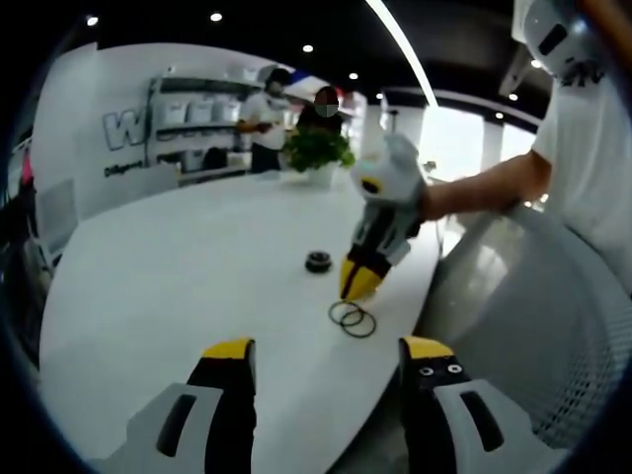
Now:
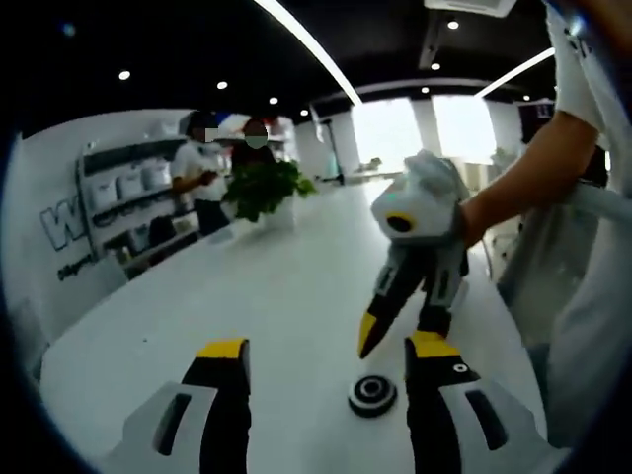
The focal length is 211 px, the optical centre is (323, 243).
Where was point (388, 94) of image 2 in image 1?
[464, 106]
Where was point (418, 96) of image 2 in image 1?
[492, 119]
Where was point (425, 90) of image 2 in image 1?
[499, 115]
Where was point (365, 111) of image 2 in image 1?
[439, 114]
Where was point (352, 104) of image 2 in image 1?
[427, 103]
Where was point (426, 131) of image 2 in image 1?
[489, 155]
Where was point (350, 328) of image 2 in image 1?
[328, 240]
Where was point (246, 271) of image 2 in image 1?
[281, 201]
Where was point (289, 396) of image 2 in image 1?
[277, 253]
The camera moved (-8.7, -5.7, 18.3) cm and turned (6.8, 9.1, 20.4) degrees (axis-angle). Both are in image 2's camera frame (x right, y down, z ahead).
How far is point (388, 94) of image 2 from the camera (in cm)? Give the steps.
In image 1: (464, 106)
Lens distortion: too large to triangulate
Depth by eye ≈ 401.3 cm
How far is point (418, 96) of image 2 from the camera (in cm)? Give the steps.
In image 1: (492, 119)
Lens distortion: too large to triangulate
Depth by eye ≈ 378.3 cm
